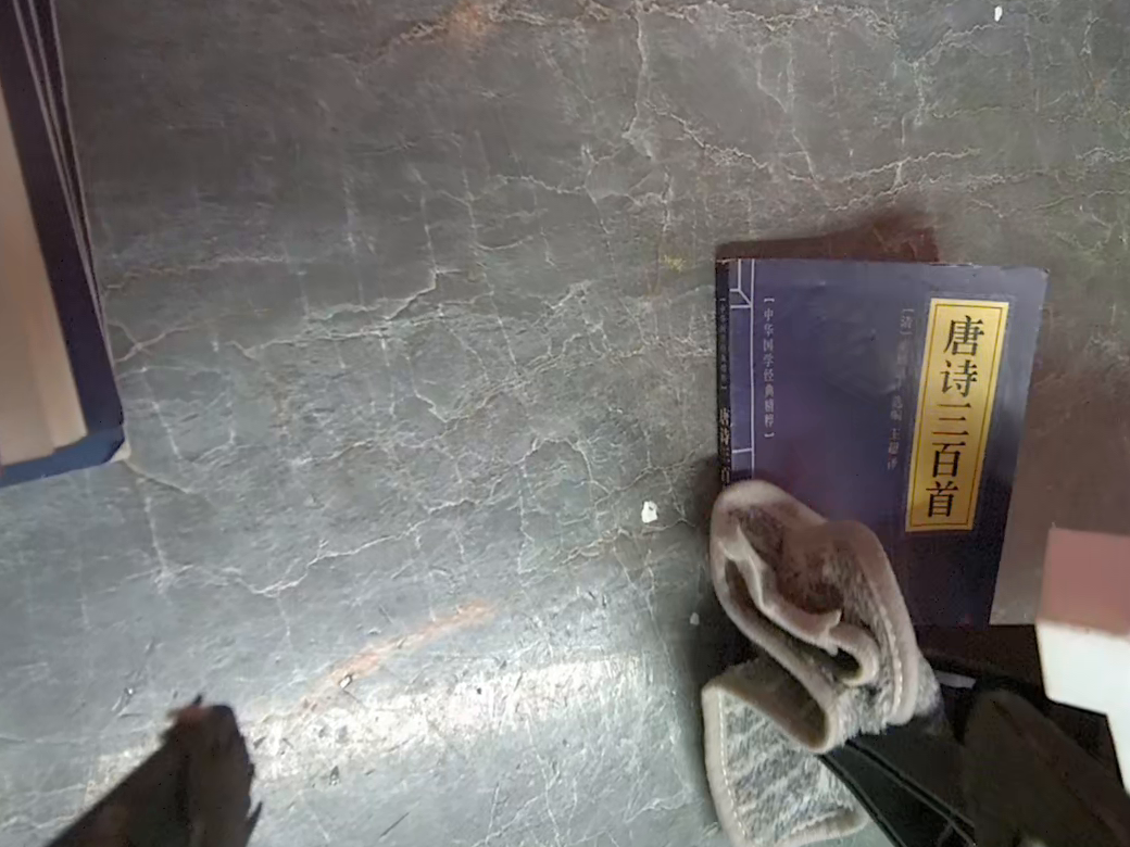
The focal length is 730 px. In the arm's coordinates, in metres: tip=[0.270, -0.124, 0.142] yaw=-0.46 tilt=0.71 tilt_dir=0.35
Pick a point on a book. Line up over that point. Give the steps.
Book: pixel (874, 361)
Where the gripper would land: (372, 518)
Offset right in the picture: about 0.192 m
Offset up in the picture: about 0.040 m
Picture right, in the arm's axes = (cos(yaw), sin(yaw)) = (cos(-0.46), sin(-0.46)) = (0.896, -0.444)
Picture up, in the arm's axes = (-sin(yaw), cos(yaw)) = (0.444, 0.896)
Move = offset right * picture right + offset up * picture up = 0.192 * (0.896, -0.444) + 0.040 * (0.444, 0.896) = (0.190, -0.049) m
New position = tip + move = (0.270, -0.124) + (0.190, -0.049) = (0.460, -0.173) m
Length of the move = sqrt(0.190^2 + (-0.049)^2) = 0.196 m
Lined up already (within 0.02 m)? 0.196 >= 0.02, so no
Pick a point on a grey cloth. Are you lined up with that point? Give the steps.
Grey cloth: pixel (838, 677)
Where the gripper would land: (372, 518)
Offset right in the picture: about 0.125 m
Offset up in the picture: about -0.048 m
Picture right, in the arm's axes = (cos(yaw), sin(yaw)) = (cos(-0.46), sin(-0.46)) = (0.896, -0.444)
Picture up, in the arm's axes = (-sin(yaw), cos(yaw)) = (0.444, 0.896)
Move = offset right * picture right + offset up * picture up = 0.125 * (0.896, -0.444) + (-0.048) * (0.444, 0.896) = (0.091, -0.099) m
New position = tip + move = (0.270, -0.124) + (0.091, -0.099) = (0.361, -0.223) m
Length of the move = sqrt(0.091^2 + (-0.099)^2) = 0.134 m
Lined up (within 0.02 m)? 0.134 >= 0.02, so no
